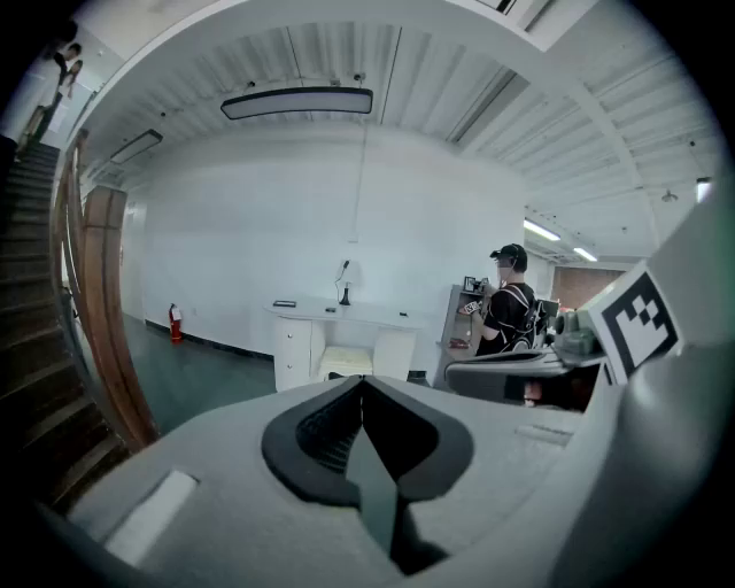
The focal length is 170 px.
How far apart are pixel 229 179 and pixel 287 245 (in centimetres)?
105.2

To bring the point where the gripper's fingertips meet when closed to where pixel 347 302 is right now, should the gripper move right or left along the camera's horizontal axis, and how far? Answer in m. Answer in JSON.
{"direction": "left", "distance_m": 0.157}

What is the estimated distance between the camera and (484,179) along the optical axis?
1.470m

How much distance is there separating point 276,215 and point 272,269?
0.512 m

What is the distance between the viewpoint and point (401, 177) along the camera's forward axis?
144.3 cm

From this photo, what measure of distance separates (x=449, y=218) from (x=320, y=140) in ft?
4.858

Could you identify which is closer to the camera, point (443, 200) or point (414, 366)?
point (443, 200)

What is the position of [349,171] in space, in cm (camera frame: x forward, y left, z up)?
(141.5, 14.7, 112.6)

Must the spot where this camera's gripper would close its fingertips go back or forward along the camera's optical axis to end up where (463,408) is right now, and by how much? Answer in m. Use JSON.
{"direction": "back", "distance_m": 0.046}

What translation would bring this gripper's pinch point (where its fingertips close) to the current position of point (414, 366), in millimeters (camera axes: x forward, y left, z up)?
(1572, -494, -719)

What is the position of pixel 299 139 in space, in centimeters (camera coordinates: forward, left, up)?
(133.1, 66.1, 153.0)

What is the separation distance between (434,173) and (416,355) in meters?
1.835

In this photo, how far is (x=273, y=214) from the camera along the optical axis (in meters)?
1.440

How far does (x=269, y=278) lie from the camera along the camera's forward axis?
1.520m

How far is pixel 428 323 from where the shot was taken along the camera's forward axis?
1633 millimetres

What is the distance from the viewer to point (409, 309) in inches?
63.15

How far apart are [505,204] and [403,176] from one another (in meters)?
1.229

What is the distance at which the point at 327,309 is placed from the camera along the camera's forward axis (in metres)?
1.143

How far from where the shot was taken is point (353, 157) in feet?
4.578

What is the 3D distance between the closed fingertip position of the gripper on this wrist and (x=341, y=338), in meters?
1.551

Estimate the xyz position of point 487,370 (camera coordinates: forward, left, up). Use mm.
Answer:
(108, -91, -58)

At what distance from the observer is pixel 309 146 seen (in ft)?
4.437

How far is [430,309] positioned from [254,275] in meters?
1.736
